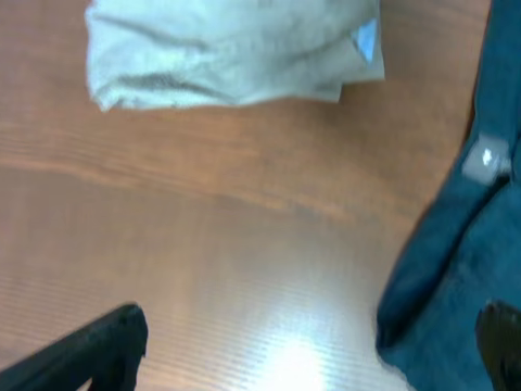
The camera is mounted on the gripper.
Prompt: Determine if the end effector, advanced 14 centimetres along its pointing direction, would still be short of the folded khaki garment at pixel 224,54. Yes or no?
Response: yes

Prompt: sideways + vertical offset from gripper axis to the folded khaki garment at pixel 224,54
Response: 8.2 centimetres left, then 4.7 centimetres up

